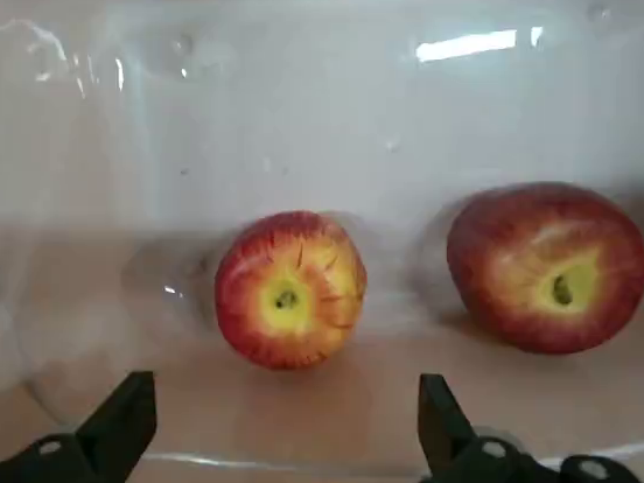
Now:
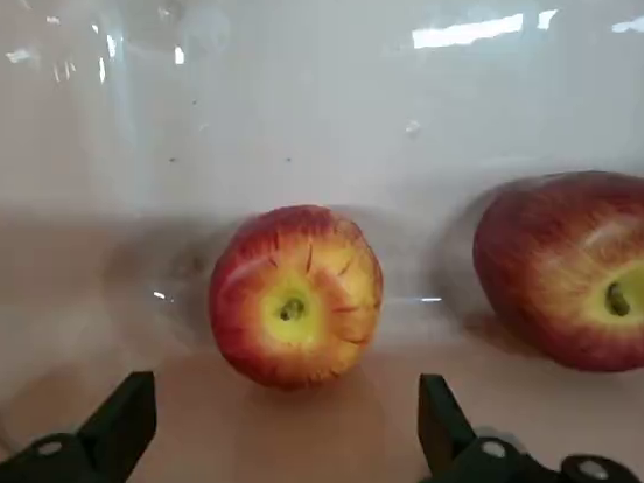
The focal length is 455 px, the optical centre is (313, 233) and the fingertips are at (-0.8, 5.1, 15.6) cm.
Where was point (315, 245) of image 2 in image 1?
[305, 244]
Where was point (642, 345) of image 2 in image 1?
[584, 330]
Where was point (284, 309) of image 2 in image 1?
[278, 299]
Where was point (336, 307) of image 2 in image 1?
[323, 297]
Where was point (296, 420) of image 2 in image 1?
[290, 396]
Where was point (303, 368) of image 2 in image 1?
[295, 350]
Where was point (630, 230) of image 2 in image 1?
[570, 231]
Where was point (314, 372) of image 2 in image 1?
[305, 354]
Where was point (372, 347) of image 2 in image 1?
[356, 332]
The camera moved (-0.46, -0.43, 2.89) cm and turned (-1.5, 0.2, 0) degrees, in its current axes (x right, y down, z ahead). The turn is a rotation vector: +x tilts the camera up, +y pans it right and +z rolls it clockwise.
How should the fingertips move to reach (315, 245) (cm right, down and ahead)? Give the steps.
Match in image 1: (305, 244)
Lens distortion: small
Corrected for the turn = (305, 244) rotated by (1.5, -0.2, 0) degrees = (303, 232)
Disparity in y = 232 - 245 = -13 px
Pixels from centre = 232 - 233 = -1 px
Depth = (focal length * move down - pixels from centre * move ahead) / disparity = (455 * (-0.43) - (-1) * 2.89) / (-13) = (-195.65 - (-2.89)) / (-13) = -192.76 / (-13) = 14.8 cm
Right of the camera = (x - centre x) * depth / focal length = (315 - 313) * 14.8 / 455 = 0.1 cm
Down from the camera = (y - centre y) * depth / focal length = (245 - 233) * 14.8 / 455 = 0.4 cm
Offset = (right, down, depth) - fingertips = (0.1, 0.4, 14.8) - (-0.8, 5.1, 15.6) = (0.9, -4.7, -0.8) cm
Is that point where the fingertips would close? no
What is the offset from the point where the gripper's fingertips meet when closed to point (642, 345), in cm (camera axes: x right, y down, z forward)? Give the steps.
Match in image 1: (584, 330)
Lens distortion: small
Corrected for the turn = (584, 330) rotated by (1.5, -0.2, 0) degrees = (580, 317)
Disparity in x = 580 - 642 = -62 px
Pixels from centre = 580 - 313 = 267 px
Depth = (focal length * move right - pixels from centre * move ahead) / disparity = (455 * (-0.46) - 267 * 2.89) / (-62) = (-209.3 - 771.63) / (-62) = -980.93 / (-62) = 15.8 cm
Right of the camera ~ 11.6 cm
Down from the camera ~ 3.9 cm
Offset = (right, down, depth) - fingertips = (11.6, 3.9, 15.8) - (-0.8, 5.1, 15.6) = (12.4, -1.2, 0.2) cm
Is that point where the fingertips would close? no
